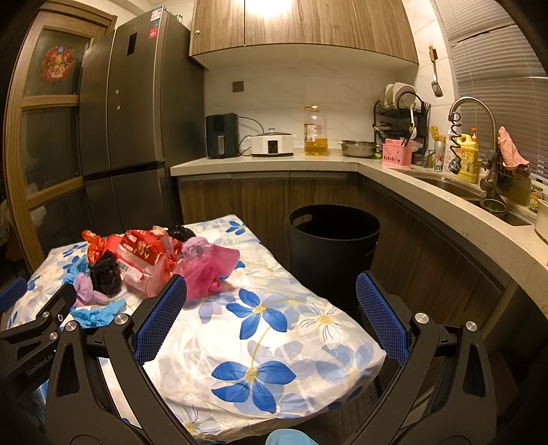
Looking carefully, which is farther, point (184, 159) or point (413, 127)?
point (184, 159)

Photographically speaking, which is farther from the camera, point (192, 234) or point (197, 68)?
point (197, 68)

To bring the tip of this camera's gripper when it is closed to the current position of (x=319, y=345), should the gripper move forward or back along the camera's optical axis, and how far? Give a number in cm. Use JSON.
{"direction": "forward", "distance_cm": 11.9}

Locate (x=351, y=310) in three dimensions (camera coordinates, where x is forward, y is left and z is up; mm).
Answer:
(481, -209, -245)

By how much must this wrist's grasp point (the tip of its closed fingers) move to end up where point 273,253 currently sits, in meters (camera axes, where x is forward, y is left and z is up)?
(1.042, -0.009, -0.164)

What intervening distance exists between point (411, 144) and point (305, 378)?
1.031 meters

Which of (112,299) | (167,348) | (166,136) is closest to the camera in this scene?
(167,348)

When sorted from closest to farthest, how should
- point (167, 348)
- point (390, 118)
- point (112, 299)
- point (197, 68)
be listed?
point (167, 348)
point (112, 299)
point (197, 68)
point (390, 118)

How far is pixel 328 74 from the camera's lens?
4.135 feet

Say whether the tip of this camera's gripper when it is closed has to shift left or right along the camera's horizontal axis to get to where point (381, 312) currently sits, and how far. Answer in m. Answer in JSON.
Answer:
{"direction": "right", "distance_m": 0.050}

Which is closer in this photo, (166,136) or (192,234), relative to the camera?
(192,234)

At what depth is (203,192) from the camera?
107.3cm

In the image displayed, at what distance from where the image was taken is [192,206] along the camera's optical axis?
3.630 feet

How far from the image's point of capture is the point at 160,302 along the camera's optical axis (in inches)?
3.20

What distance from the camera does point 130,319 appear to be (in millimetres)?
64

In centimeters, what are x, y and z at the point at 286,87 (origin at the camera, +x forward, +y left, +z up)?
(132.6, -11.0, 96.8)

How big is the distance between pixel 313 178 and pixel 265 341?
869mm

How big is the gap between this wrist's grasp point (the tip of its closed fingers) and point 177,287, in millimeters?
60

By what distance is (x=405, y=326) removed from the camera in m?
0.063

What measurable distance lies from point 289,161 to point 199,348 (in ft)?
2.896

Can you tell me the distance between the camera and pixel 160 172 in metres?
0.929

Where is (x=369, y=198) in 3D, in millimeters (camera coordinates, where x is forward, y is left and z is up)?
(860, -439, 88)

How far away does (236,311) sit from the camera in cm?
30.9

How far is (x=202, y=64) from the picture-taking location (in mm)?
1158

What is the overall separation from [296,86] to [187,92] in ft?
2.566

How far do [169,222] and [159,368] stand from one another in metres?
0.947

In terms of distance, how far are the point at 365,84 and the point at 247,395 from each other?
1.814 meters
